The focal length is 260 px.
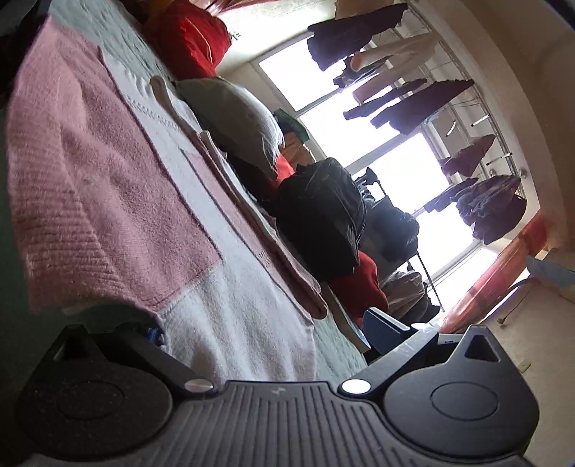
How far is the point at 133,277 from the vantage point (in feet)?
0.398

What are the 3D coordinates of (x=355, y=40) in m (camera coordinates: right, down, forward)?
(0.619, -1.657, 1.609)

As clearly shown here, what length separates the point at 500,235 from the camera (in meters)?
1.531

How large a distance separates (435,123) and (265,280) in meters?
2.925

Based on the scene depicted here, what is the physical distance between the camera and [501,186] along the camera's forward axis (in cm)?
158.2

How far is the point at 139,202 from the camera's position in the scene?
15.5 cm

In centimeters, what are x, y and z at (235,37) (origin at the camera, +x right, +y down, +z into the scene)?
(-37.0, -180.7, 177.3)

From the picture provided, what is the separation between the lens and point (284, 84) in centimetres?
245.4

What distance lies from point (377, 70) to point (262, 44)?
45.86 inches

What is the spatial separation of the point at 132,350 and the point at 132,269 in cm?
6.5

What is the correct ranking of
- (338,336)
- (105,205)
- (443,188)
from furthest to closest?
(443,188) > (338,336) > (105,205)

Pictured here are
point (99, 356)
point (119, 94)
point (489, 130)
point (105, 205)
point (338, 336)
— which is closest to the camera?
point (99, 356)

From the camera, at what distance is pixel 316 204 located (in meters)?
0.723

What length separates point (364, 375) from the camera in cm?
6.3

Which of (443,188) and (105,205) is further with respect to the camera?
(443,188)

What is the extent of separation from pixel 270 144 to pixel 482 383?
0.868 m

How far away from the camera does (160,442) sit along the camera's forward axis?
0.036 meters

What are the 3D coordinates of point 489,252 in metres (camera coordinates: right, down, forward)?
(2.467, 0.073, 2.419)

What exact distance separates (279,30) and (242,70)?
0.606 m

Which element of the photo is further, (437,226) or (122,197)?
(437,226)

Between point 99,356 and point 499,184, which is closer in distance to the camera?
point 99,356

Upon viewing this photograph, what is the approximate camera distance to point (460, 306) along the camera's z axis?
1722 mm

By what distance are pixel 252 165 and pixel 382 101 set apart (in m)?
1.667
